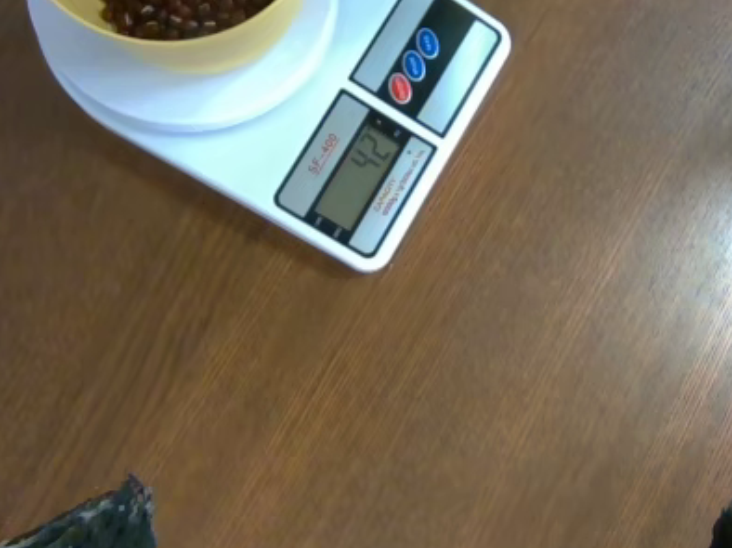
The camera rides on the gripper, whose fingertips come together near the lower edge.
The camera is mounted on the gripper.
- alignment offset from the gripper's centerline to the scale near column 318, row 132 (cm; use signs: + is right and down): [-6.0, -2.3]
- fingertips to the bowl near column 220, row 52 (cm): 23.1
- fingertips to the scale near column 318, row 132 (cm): 24.4
